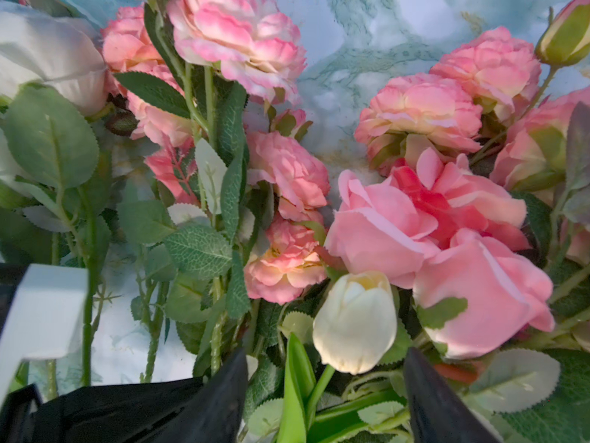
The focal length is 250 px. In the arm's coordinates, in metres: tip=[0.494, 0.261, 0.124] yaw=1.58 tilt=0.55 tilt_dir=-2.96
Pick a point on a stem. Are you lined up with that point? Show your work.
Stem: pixel (325, 377)
Where the gripper would land: (324, 343)
Offset right in the image ≈ -0.001 m
Offset up in the image ≈ -0.024 m
Image right, in the arm's axes = (cos(yaw), sin(yaw)) = (cos(1.58), sin(1.58)) = (-0.009, 1.000)
Image up, in the arm's axes = (-sin(yaw), cos(yaw)) = (-1.000, -0.009)
Move = offset right * image right + offset up * image up = -0.001 * (-0.009, 1.000) + (-0.024) * (-1.000, -0.009) = (0.024, -0.001) m
New position = tip + move = (0.494, 0.261) + (0.024, -0.001) = (0.518, 0.260) m
Distance to move = sqrt(0.024^2 + (-0.001)^2) = 0.024 m
Lined up (within 0.02 m)? 0.024 >= 0.02, so no
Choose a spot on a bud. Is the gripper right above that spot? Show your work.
Bud: pixel (355, 319)
Where the gripper would land: (324, 343)
Offset right in the image ≈ 0.013 m
Offset up in the image ≈ 0.013 m
Image right, in the arm's axes = (cos(yaw), sin(yaw)) = (cos(1.58), sin(1.58)) = (-0.009, 1.000)
Image up, in the arm's axes = (-sin(yaw), cos(yaw)) = (-1.000, -0.009)
Move = offset right * image right + offset up * image up = 0.013 * (-0.009, 1.000) + 0.013 * (-1.000, -0.009) = (-0.013, 0.013) m
New position = tip + move = (0.494, 0.261) + (-0.013, 0.013) = (0.481, 0.274) m
Distance to move = sqrt((-0.013)^2 + 0.013^2) = 0.018 m
Lined up (within 0.02 m)? 0.018 < 0.02, so yes
